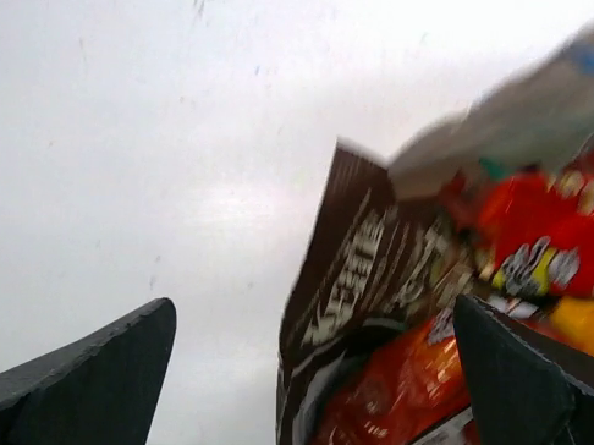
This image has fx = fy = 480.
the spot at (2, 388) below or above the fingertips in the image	below
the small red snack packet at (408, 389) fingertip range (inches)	3.3
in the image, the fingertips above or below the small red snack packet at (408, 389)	above
